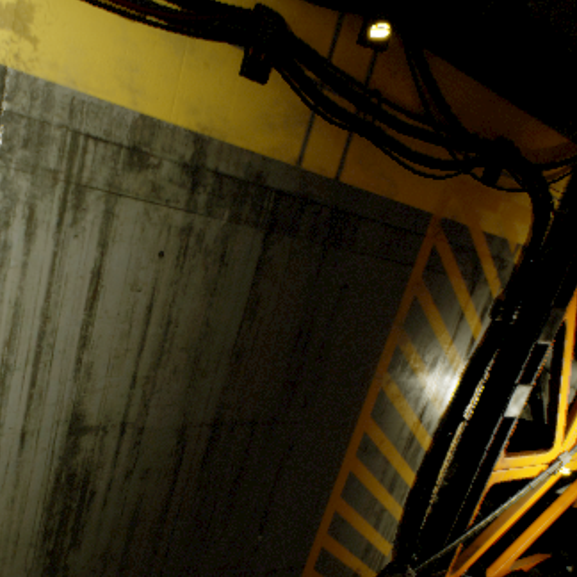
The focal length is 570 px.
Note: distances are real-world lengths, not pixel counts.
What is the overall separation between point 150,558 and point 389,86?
4234mm

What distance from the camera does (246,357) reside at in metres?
4.61

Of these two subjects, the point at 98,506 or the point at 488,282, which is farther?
the point at 488,282

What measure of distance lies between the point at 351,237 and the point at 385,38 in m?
1.42

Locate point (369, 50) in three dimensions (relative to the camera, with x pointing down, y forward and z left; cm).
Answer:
(-165, 464, -52)

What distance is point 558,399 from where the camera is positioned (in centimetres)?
919

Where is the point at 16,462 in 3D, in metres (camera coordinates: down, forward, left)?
(1.15, 3.42, 1.80)

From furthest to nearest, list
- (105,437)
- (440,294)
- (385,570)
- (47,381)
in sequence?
(385,570) → (440,294) → (105,437) → (47,381)

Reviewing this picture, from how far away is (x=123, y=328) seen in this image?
3.76 m

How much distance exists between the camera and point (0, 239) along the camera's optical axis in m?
3.07

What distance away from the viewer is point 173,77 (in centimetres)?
360

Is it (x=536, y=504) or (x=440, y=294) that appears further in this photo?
(x=536, y=504)

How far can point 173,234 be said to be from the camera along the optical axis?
386 cm

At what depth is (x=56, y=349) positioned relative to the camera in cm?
344

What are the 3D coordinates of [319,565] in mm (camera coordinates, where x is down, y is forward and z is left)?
(3152, 6244, -359)

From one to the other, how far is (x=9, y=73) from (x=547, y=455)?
9413mm

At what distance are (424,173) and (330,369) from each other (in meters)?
1.85

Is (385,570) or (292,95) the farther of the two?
(385,570)

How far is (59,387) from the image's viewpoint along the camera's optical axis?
3.52 metres

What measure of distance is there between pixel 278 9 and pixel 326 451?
3.80 metres

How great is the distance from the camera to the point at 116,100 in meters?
3.38

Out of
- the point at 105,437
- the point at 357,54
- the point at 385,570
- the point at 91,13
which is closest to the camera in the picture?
the point at 91,13

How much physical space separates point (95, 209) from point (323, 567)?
16.2 ft
